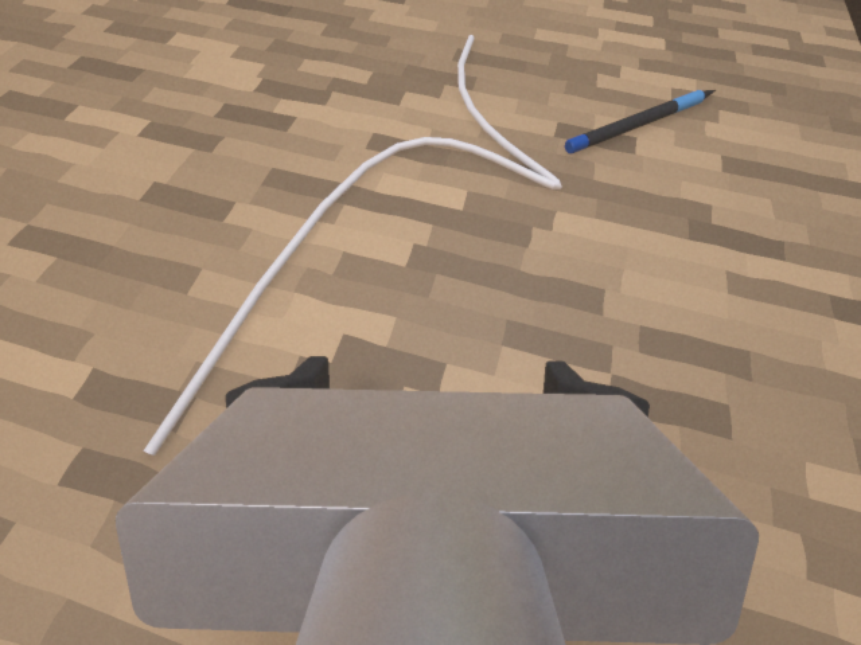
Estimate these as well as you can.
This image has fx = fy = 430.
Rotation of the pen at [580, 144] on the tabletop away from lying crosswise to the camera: 29°
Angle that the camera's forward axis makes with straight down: 29°
